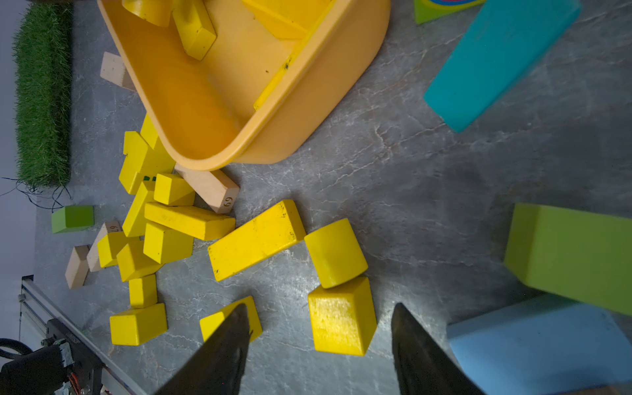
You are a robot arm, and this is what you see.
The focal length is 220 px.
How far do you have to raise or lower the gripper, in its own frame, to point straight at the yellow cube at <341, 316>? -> 2.1 centimeters down.
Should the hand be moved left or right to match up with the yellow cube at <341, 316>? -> Right.
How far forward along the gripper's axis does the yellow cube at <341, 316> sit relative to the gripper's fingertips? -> 1.6 centimeters.
